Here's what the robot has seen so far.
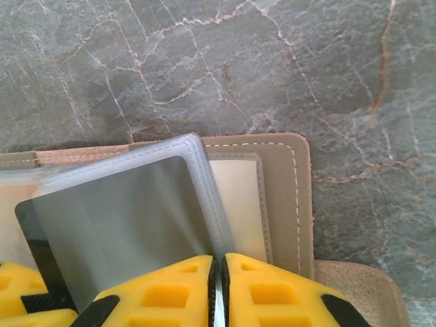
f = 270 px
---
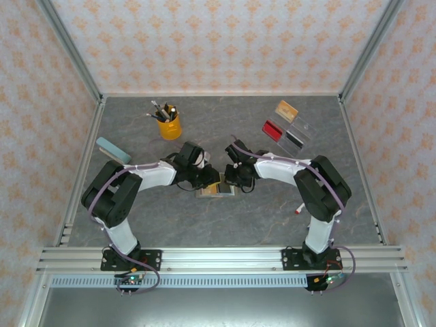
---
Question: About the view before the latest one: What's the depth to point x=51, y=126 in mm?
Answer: 113

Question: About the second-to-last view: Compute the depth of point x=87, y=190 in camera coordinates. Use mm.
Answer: 97

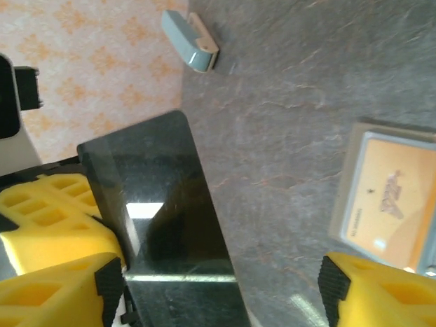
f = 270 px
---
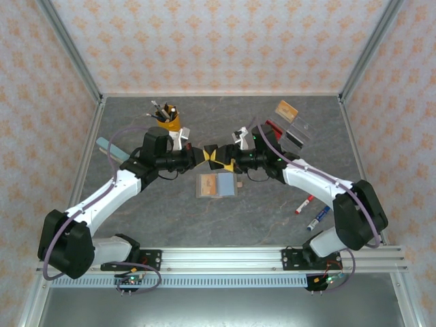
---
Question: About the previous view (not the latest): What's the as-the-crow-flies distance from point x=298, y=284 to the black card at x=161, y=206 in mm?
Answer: 263

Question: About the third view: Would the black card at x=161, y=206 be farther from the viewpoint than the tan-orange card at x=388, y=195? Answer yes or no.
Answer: No.

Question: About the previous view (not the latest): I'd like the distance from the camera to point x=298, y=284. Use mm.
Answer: 297

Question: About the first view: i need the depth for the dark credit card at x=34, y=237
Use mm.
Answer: 104

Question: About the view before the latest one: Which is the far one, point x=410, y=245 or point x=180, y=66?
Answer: point x=180, y=66

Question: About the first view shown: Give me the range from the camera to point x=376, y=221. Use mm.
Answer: 76

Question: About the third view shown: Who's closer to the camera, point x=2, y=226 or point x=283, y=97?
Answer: point x=2, y=226

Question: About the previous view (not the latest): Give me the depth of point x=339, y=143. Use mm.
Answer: 247

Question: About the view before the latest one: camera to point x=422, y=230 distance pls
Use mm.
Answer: 177

